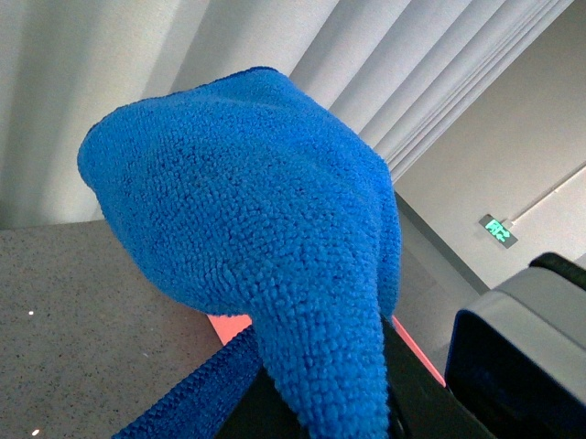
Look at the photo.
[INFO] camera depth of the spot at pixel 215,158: 9.1 cm
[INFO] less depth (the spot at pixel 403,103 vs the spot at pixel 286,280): The spot at pixel 286,280
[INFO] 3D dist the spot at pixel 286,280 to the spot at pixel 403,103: 76.1 cm
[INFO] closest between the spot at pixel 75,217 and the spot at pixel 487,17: The spot at pixel 75,217
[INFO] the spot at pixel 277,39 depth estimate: 44.0 cm
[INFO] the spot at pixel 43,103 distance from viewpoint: 38.7 cm
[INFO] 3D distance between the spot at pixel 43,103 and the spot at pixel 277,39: 27.1 cm
